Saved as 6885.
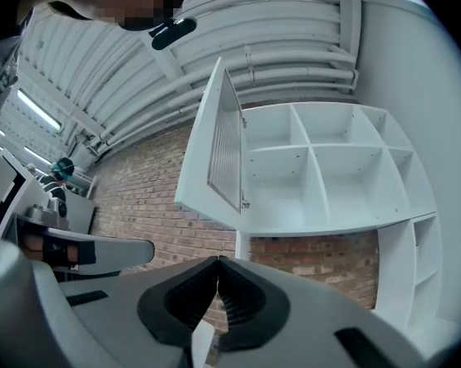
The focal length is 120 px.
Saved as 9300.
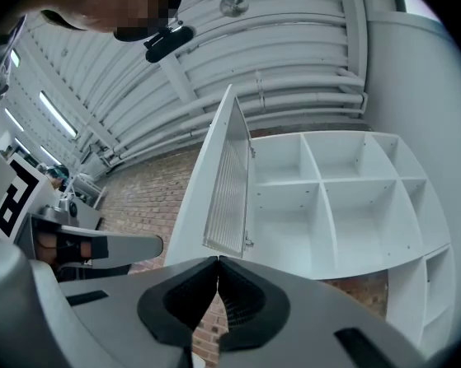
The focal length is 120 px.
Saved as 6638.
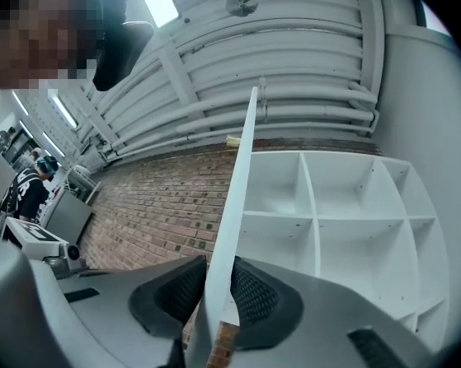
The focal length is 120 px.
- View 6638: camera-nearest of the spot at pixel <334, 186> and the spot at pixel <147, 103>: The spot at pixel <334, 186>
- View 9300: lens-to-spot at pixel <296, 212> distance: 608 mm
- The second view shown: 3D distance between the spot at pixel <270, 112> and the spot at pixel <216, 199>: 1242 mm
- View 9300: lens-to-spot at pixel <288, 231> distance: 567 mm
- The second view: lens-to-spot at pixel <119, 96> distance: 1231 mm
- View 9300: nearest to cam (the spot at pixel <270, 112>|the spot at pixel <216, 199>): The spot at pixel <216, 199>
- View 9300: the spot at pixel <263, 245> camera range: 558 mm
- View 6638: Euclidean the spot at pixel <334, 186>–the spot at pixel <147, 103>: 2217 mm
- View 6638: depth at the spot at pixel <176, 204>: 919 mm
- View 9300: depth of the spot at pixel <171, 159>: 1471 mm
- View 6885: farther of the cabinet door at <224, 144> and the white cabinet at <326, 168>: The white cabinet
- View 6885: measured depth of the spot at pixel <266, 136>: 808 mm
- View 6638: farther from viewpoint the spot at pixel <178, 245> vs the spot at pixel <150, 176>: The spot at pixel <150, 176>
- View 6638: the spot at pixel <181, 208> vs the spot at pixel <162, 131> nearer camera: The spot at pixel <181, 208>
